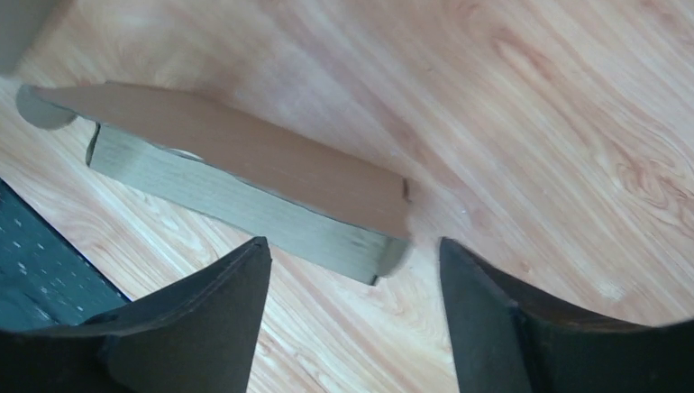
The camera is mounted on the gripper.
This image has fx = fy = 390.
**Question:** Measure the straight-line distance from pixel column 227, row 50 to pixel column 620, row 253.
1) 26.9 inches
2) 13.0 inches
**Answer:** 2)

**Question:** Pixel column 135, row 176 from pixel column 600, row 296, distance?
1) 12.9 inches
2) 6.7 inches
3) 24.7 inches
4) 47.4 inches
**Answer:** 1)

**Question:** Between pixel column 647, row 30 and pixel column 135, row 176, which is nearer the lens?
1) pixel column 135, row 176
2) pixel column 647, row 30
**Answer:** 1)

**Question:** Pixel column 647, row 30 and pixel column 580, row 72: distance?
1) 1.9 inches
2) 1.1 inches
**Answer:** 1)

**Question:** Please report the distance between the lens and pixel column 227, row 50.
1) 31.5 inches
2) 11.5 inches
3) 19.0 inches
**Answer:** 2)

**Question:** So how far away from us is pixel column 580, row 72 in this picture?
1) 15.3 inches
2) 10.4 inches
**Answer:** 2)

**Question:** In this picture, how far from the camera is pixel column 620, row 253?
1) 2.6 inches
2) 6.8 inches
3) 11.0 inches
4) 4.2 inches
**Answer:** 3)

